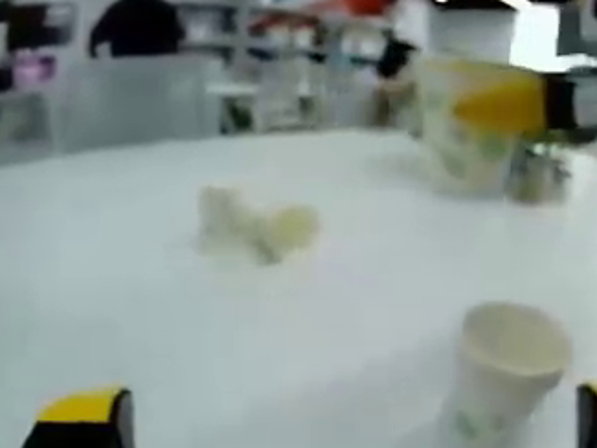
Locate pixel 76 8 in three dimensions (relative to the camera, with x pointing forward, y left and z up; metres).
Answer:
(2.351, 1.786, 1.647)

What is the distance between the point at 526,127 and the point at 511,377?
0.437ft

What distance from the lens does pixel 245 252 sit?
49.4 cm

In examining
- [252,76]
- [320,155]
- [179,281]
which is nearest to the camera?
[179,281]

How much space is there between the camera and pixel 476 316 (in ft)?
0.728

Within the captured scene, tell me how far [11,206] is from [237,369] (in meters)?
0.595

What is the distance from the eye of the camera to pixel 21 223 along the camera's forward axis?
0.537 metres

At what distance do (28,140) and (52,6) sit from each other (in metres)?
1.558

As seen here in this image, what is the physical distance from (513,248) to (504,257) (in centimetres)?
4.8

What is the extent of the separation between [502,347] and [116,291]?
0.374 m

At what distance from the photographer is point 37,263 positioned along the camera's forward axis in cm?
42.9

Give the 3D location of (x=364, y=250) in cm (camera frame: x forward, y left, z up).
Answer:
(51.7, -8.8, -3.6)

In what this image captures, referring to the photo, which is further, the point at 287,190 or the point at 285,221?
the point at 287,190

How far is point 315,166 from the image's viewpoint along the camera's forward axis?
2.989 ft

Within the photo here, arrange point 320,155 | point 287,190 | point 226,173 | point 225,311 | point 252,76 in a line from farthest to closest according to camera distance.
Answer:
point 252,76
point 320,155
point 226,173
point 287,190
point 225,311

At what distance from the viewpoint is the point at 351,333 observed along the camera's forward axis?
35.5cm

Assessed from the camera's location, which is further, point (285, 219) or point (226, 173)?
point (226, 173)

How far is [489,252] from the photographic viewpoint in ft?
1.718

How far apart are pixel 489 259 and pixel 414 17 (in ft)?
22.430

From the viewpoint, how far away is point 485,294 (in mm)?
418

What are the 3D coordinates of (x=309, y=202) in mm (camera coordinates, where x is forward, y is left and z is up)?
(672, -19, 36)

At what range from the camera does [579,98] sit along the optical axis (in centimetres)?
16.2

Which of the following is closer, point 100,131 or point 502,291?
point 502,291
